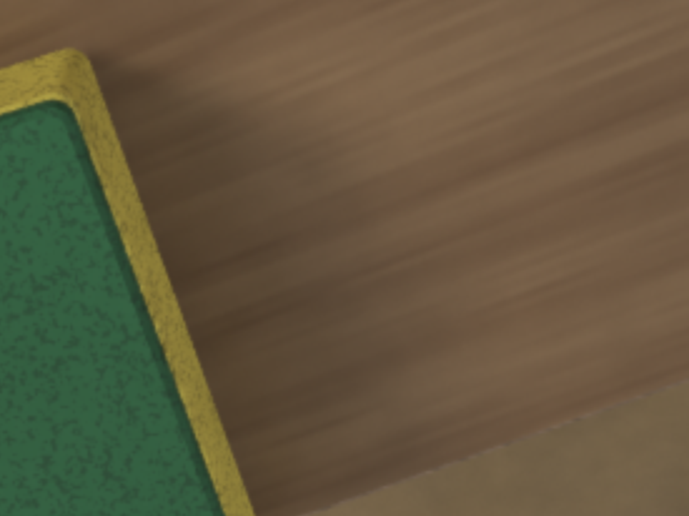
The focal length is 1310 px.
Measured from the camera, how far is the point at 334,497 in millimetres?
257

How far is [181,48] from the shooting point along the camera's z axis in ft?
0.71

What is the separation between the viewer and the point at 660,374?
253mm

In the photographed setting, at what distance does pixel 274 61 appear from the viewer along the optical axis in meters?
0.22

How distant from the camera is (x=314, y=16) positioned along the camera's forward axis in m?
0.22

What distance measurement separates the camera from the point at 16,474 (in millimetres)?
208
